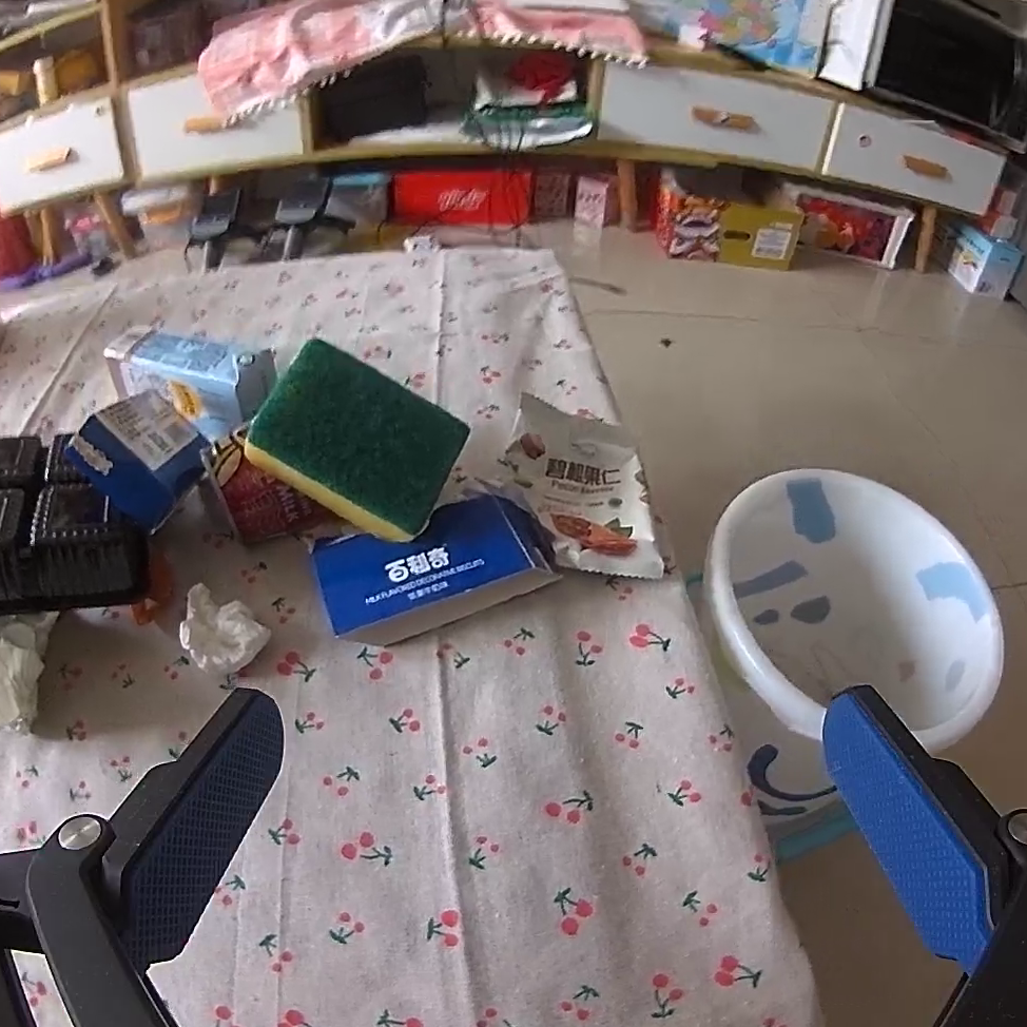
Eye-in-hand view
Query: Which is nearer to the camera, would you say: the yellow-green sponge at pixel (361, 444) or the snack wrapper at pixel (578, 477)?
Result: yellow-green sponge
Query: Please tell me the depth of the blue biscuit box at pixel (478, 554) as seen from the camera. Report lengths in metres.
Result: 0.281
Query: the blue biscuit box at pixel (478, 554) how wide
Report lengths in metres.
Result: 0.042
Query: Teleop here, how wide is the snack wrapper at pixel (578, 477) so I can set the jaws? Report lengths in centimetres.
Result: 6.6
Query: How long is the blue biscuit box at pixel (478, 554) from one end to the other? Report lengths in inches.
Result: 3.9
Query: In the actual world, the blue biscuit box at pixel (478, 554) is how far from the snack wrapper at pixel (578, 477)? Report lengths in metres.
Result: 0.084
